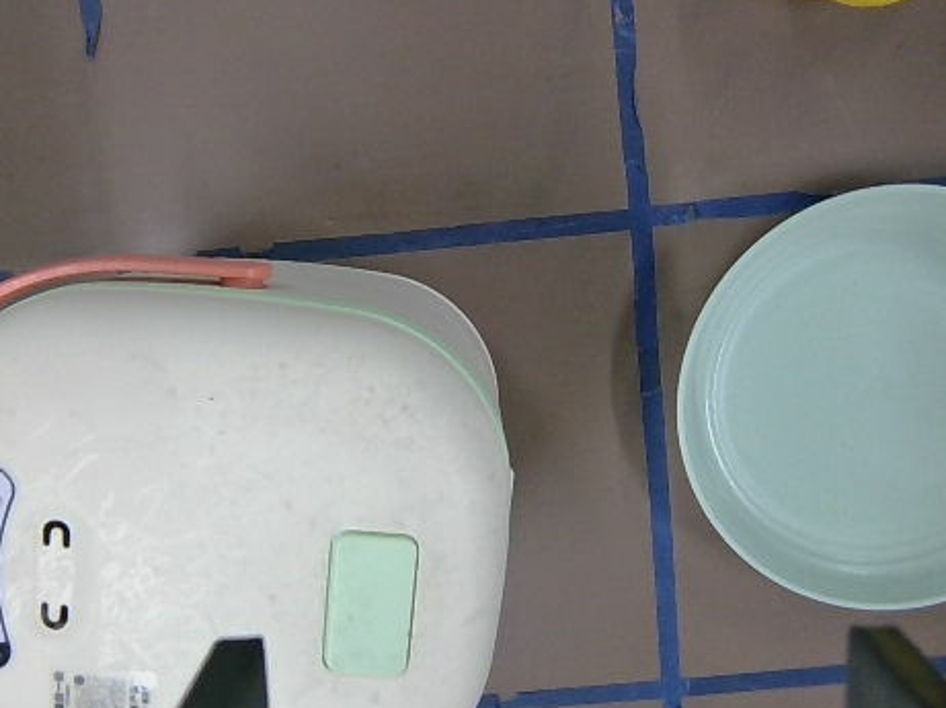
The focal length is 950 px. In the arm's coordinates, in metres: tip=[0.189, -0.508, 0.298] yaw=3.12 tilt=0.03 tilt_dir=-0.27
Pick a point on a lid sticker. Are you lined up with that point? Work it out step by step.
Lid sticker: pixel (105, 704)
Where the gripper would land: (525, 374)
Offset right in the picture ~ -0.133 m
Offset up in the picture ~ -0.071 m
Picture right, in the arm's axes = (cos(yaw), sin(yaw)) = (cos(3.12), sin(3.12)) = (-1.000, 0.022)
Picture up, in the arm's axes = (-sin(yaw), cos(yaw)) = (-0.022, -1.000)
Move = offset right * picture right + offset up * picture up = -0.133 * (-1.000, 0.022) + (-0.071) * (-0.022, -1.000) = (0.135, 0.068) m
Target = tip + move = (0.189, -0.508) + (0.135, 0.068) = (0.324, -0.440) m
Length of the move = sqrt(0.135**2 + 0.068**2) = 0.151 m
Lined up (within 0.02 m)? 0.151 >= 0.02, so no
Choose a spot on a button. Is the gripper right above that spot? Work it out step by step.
Button: pixel (370, 602)
Where the gripper would land: (525, 374)
Offset right in the picture ~ -0.050 m
Offset up in the picture ~ -0.039 m
Picture right, in the arm's axes = (cos(yaw), sin(yaw)) = (cos(3.12), sin(3.12)) = (-1.000, 0.022)
Picture up, in the arm's axes = (-sin(yaw), cos(yaw)) = (-0.022, -1.000)
Move = offset right * picture right + offset up * picture up = -0.050 * (-1.000, 0.022) + (-0.039) * (-0.022, -1.000) = (0.051, 0.038) m
Target = tip + move = (0.189, -0.508) + (0.051, 0.038) = (0.240, -0.470) m
Length of the move = sqrt(0.051**2 + 0.038**2) = 0.064 m
Lined up (within 0.02 m)? 0.064 >= 0.02, so no
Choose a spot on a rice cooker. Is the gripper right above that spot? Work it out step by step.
Rice cooker: pixel (208, 493)
Where the gripper would land: (525, 374)
Offset right in the picture ~ -0.097 m
Offset up in the picture ~ -0.005 m
Picture right, in the arm's axes = (cos(yaw), sin(yaw)) = (cos(3.12), sin(3.12)) = (-1.000, 0.022)
Picture up, in the arm's axes = (-sin(yaw), cos(yaw)) = (-0.022, -1.000)
Move = offset right * picture right + offset up * picture up = -0.097 * (-1.000, 0.022) + (-0.005) * (-0.022, -1.000) = (0.097, 0.003) m
Target = tip + move = (0.189, -0.508) + (0.097, 0.003) = (0.286, -0.505) m
Length of the move = sqrt(0.097**2 + 0.003**2) = 0.097 m
Lined up (within 0.02 m)? 0.097 >= 0.02, so no
